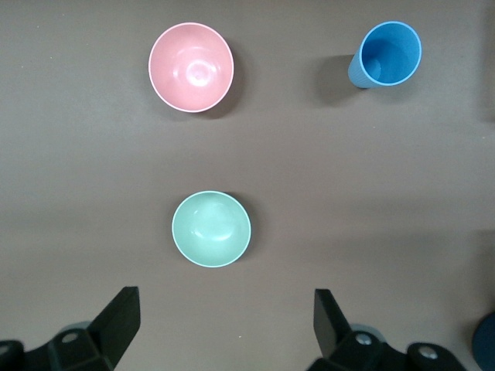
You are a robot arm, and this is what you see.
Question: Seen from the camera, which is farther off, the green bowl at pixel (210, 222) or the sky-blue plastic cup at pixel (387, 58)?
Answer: green bowl

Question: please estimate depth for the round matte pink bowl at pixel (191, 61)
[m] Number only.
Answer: 0.505

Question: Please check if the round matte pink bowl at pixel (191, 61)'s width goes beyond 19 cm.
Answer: No.

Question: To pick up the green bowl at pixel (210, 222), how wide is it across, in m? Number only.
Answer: 0.137

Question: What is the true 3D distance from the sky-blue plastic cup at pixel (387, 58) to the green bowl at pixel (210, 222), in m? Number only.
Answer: 0.404

